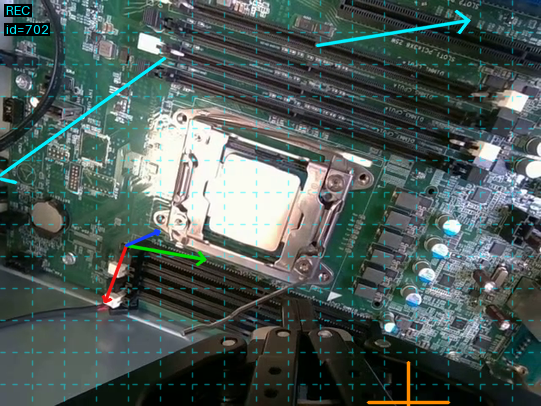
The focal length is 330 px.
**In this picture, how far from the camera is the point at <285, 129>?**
Approx. 157mm.

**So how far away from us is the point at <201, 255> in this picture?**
Approx. 186mm.

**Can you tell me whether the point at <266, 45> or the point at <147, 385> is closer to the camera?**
The point at <147, 385>.

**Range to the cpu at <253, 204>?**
Approx. 164mm.

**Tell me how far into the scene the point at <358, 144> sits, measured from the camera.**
Approx. 155mm.

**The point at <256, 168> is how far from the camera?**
Approx. 159mm.

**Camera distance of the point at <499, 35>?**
Approx. 133mm.

